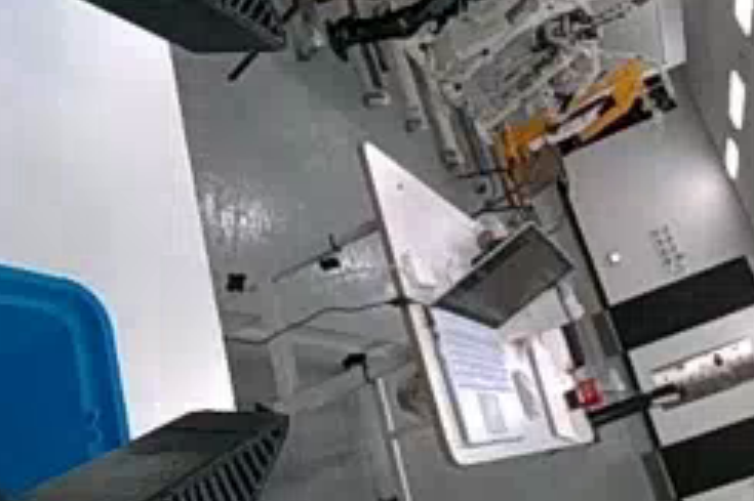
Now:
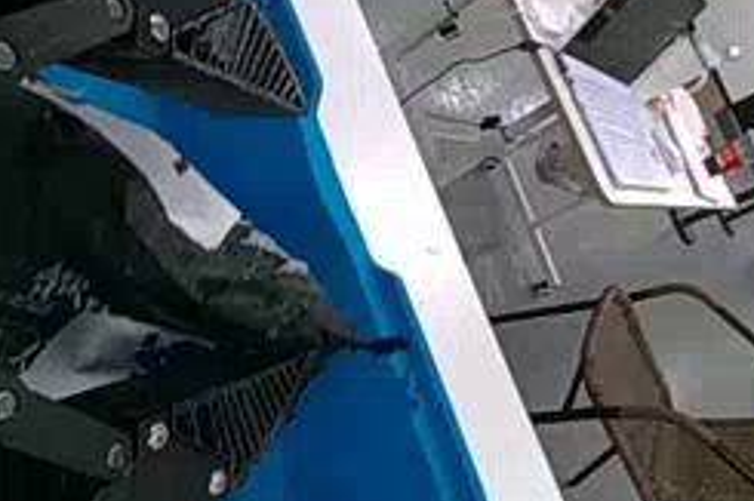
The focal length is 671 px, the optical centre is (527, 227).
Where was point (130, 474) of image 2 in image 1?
out of view
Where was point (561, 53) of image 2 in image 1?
[432, 307]
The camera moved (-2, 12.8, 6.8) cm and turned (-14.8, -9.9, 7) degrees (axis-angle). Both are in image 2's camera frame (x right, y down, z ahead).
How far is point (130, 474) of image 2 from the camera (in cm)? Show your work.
Same point in image 1: out of view, so can't triangulate
Depth by eye ≈ 12.1 cm
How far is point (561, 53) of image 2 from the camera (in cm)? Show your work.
Same point in image 1: (432, 307)
Lens distortion: small
With the camera's turn undone = (432, 307) rotated by (14.8, 9.9, -7) degrees = (549, 137)
Shift in y = 137 - 53 = 84 px
Pixels from centre = 137 - 227 = -90 px
Depth = (focal length · move down - pixels from centre · move ahead) / shift = (671 · 12.8 - (-90) · 6.8) / 84 = (8588.8 - (-612)) / 84 = 9200.8 / 84 = 109.5 cm
